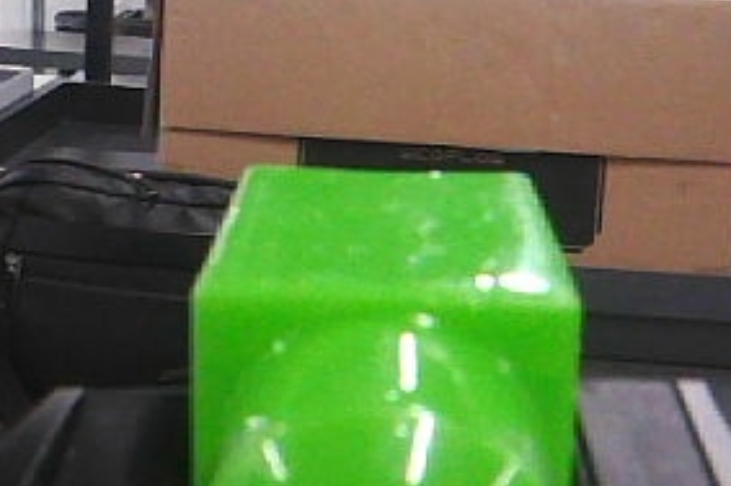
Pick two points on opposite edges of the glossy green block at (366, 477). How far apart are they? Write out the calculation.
Real size ≈ 2.7 cm
Edges: (192, 473), (575, 483)
Size in pixels = √((575 - 192)² + (483 - 473)²) = 383 px
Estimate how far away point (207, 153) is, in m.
0.984
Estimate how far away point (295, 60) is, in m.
0.973
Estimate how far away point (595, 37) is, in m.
0.970
